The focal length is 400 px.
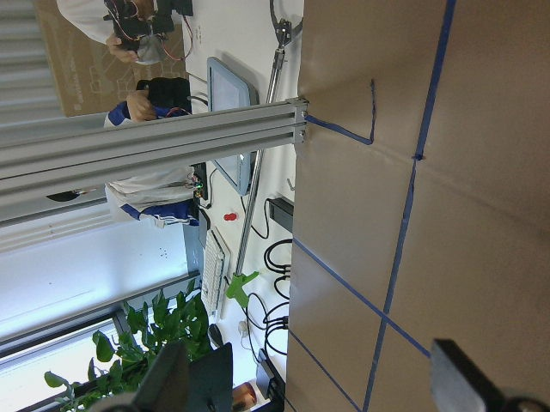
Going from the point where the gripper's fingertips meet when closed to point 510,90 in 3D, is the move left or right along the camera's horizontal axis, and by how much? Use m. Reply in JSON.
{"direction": "right", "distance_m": 0.197}

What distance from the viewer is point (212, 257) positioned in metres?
1.329

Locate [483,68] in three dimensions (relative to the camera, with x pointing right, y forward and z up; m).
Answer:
(0.192, 0.371, 0.129)

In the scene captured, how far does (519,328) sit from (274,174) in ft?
1.907

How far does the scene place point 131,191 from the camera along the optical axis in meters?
1.539

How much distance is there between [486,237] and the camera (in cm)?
41.3

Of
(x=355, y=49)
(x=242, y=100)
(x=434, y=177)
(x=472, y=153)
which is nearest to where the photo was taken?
(x=472, y=153)

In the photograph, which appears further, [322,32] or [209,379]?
[209,379]

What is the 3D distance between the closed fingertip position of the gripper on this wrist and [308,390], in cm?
79.2

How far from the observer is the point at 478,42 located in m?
0.369

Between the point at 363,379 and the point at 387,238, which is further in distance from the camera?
the point at 363,379

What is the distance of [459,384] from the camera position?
12.1 cm

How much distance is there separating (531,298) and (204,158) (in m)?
0.410

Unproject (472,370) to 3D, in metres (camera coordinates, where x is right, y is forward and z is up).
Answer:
(0.059, 0.120, -0.049)

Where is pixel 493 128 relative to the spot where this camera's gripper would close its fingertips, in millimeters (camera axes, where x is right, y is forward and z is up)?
(193, 217, 131)

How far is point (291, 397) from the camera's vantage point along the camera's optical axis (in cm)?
96.2

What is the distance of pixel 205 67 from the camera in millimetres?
1067

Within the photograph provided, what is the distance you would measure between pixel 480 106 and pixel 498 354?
0.880ft

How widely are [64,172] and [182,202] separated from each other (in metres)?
1.200

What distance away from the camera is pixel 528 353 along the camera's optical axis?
0.406 metres

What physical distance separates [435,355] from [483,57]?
12.86 inches

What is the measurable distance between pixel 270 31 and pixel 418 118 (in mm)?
440

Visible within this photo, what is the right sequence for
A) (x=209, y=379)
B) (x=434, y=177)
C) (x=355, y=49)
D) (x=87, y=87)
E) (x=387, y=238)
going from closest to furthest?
1. (x=434, y=177)
2. (x=355, y=49)
3. (x=387, y=238)
4. (x=209, y=379)
5. (x=87, y=87)

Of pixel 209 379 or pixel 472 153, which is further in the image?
pixel 209 379

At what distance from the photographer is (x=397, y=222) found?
20.30 inches

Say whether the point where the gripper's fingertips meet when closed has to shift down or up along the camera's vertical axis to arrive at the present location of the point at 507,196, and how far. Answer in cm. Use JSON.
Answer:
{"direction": "up", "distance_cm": 6.7}

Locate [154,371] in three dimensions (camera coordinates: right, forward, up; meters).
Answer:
(-0.038, 0.123, -0.051)
